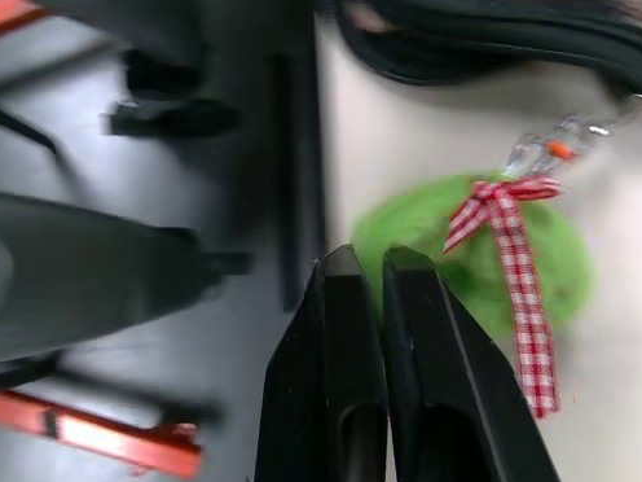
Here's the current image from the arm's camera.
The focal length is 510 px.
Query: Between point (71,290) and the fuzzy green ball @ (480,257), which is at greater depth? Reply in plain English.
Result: That's point (71,290).
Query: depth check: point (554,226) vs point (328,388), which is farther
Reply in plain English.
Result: That would be point (554,226).
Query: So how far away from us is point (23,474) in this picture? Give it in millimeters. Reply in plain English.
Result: I'd say 795 mm.
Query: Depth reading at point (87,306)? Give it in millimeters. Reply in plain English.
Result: That's 294 mm.
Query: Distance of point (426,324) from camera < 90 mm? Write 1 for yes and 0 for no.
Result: 1
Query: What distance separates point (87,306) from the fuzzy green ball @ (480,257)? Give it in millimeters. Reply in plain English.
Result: Best guess: 259 mm.
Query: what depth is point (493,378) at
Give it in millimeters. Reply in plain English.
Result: Roughly 67 mm.
